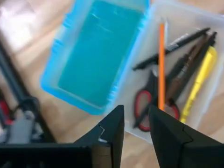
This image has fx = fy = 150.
What's the depth to the translucent tray @ (184,24), in centimeters? Just the number. 25.8
How far does the camera sit from pixel (4,151), in centimeters? Just the number. 3.7
Could you tell me how far apart the translucent tray @ (184,24) and pixel (63,22) really are, in centimeters? Just the number. 22.7
